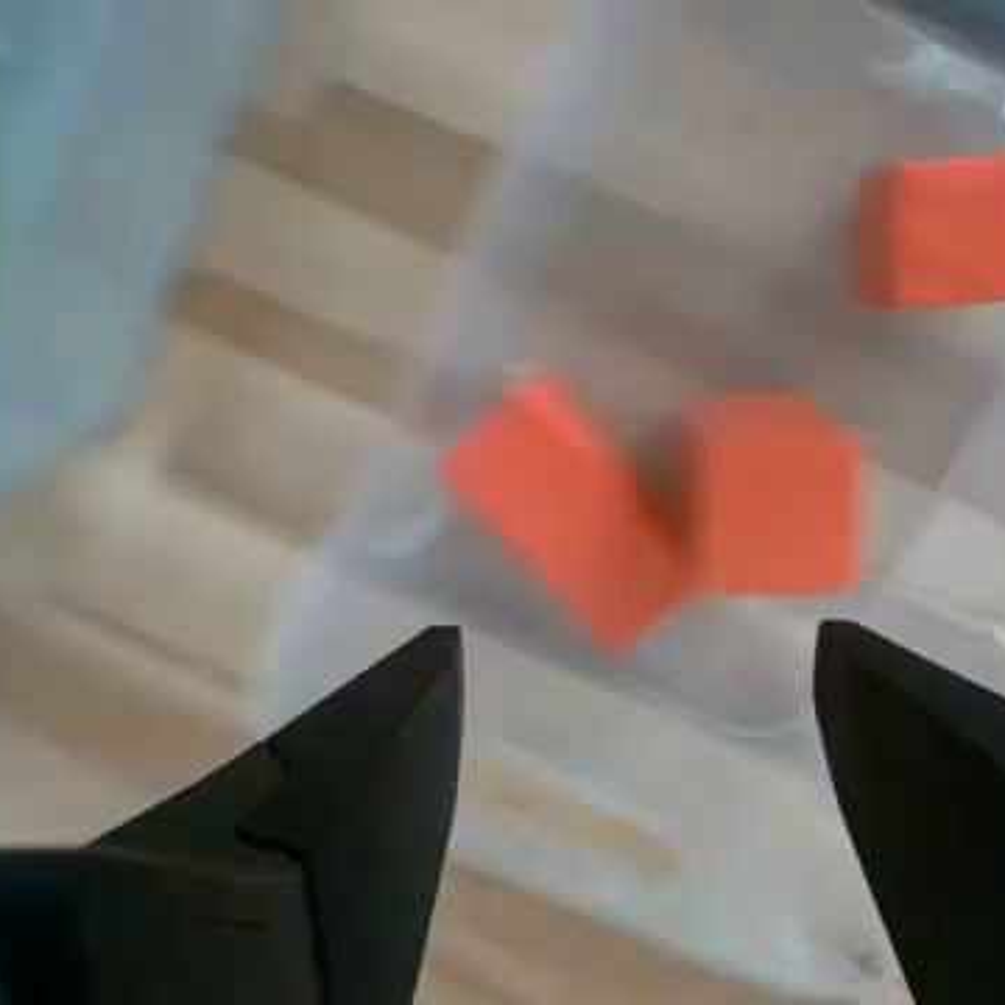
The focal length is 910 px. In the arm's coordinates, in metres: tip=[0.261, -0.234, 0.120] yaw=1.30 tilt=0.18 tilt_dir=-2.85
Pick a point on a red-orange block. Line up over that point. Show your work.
Red-orange block: at (780, 475)
Where the gripper would land: (654, 497)
Gap right in the picture ≈ 0.024 m
Gap up in the picture ≈ 0.012 m
Picture right, in the arm's axes = (cos(yaw), sin(yaw)) = (cos(1.30), sin(1.30)) = (0.267, 0.964)
Picture up, in the arm's axes = (-sin(yaw), cos(yaw)) = (-0.964, 0.267)
Move = gap right × picture right + gap up × picture up = 0.024 × (0.267, 0.964) + 0.012 × (-0.964, 0.267) = (-0.005, 0.026) m
New position = tip + move = (0.261, -0.234) + (-0.005, 0.026) = (0.256, -0.208) m
Length of the move = √((-0.005)² + 0.026²) = 0.026 m
Lined up before the move (within 0.02 m)? 0.026 ≥ 0.02, so no
